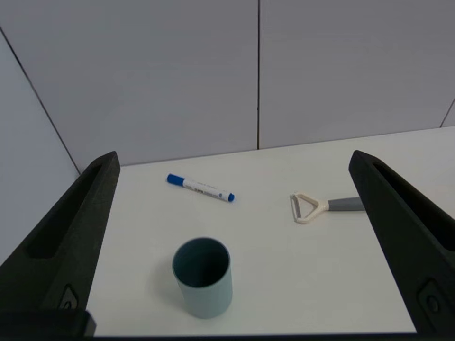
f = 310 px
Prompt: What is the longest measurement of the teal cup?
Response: 0.111 m

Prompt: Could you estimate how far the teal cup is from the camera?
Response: 0.425 m

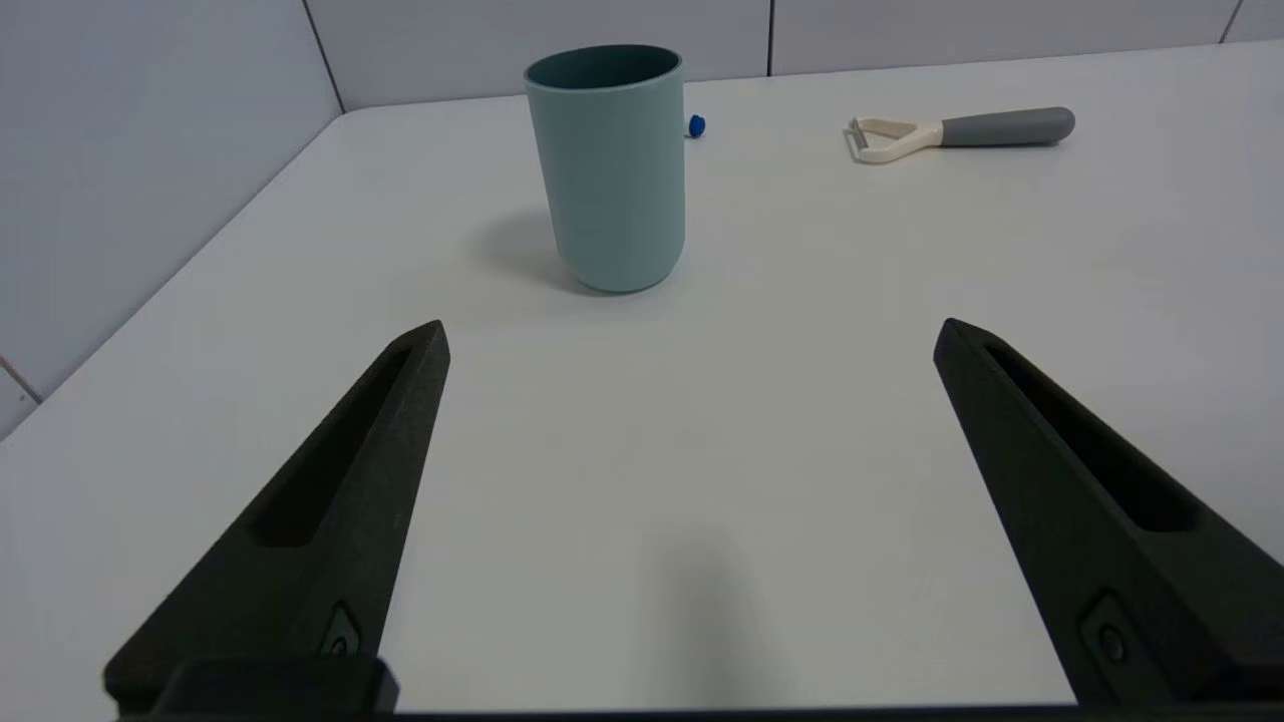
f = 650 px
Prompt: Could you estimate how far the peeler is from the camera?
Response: 0.429 m

